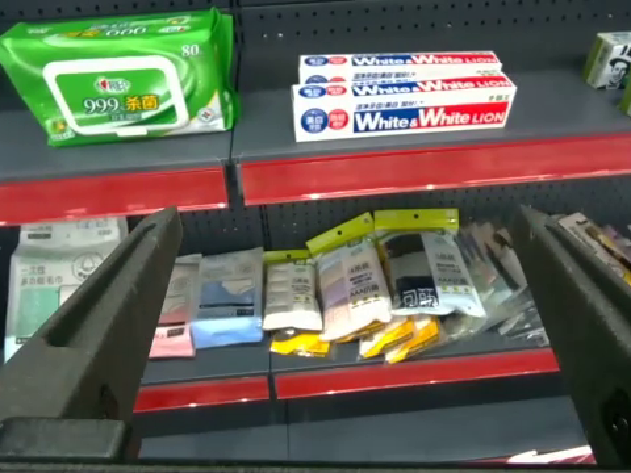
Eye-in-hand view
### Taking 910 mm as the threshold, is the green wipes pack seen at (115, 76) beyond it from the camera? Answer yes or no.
no

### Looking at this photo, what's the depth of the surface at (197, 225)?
About 812 mm from the camera.

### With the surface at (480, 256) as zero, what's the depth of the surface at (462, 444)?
Around 192 mm deeper.

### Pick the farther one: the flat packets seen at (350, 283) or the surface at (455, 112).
The flat packets seen at (350, 283) is the farther one.

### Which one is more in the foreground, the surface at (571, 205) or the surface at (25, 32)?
That's the surface at (25, 32).

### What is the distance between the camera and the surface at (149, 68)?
Estimated at 381 mm.

